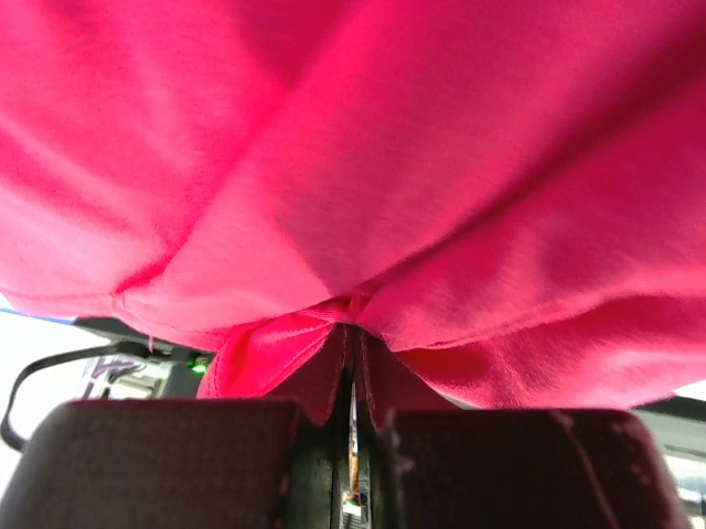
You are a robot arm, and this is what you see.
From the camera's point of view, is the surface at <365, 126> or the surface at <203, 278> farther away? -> the surface at <203, 278>
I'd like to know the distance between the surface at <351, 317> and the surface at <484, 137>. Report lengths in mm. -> about 65 mm
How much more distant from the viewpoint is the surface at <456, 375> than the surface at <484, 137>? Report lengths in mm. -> about 49 mm
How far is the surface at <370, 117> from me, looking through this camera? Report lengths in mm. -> about 86 mm
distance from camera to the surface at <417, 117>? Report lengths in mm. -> about 85 mm
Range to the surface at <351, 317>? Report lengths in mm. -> about 128 mm
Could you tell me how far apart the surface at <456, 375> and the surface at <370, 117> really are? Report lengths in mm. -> about 86 mm
